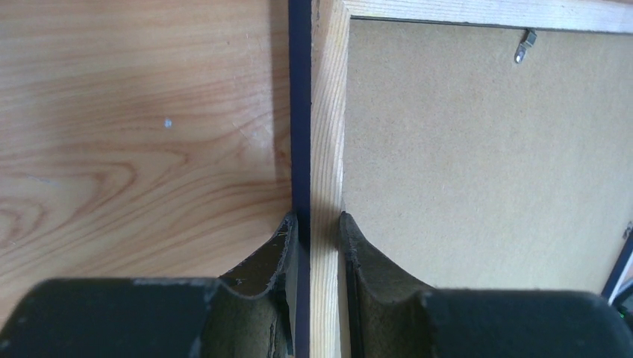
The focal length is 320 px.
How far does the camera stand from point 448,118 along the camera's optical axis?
0.169 meters

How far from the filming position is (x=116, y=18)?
9.6 centimetres

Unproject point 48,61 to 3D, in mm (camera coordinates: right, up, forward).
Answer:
(-79, 35, 92)

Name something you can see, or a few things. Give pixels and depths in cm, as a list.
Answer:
- tan rail (327,112): 13.0 cm

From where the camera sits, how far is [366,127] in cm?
14.6

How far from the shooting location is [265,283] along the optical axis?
0.073 meters

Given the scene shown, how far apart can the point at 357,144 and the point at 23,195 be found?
0.121m

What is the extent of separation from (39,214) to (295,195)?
91 mm

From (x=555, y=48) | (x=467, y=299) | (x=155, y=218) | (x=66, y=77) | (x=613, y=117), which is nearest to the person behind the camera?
(x=467, y=299)

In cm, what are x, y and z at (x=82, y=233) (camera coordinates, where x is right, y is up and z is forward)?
(-8.5, -1.8, 11.3)

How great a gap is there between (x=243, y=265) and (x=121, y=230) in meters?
0.063

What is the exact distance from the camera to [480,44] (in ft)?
0.529

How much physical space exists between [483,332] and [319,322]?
0.482 feet

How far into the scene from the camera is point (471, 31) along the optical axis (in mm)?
155

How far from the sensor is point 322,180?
0.455 ft

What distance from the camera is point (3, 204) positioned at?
0.099 m

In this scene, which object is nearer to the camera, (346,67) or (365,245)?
(365,245)

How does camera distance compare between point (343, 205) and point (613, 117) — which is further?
point (613, 117)
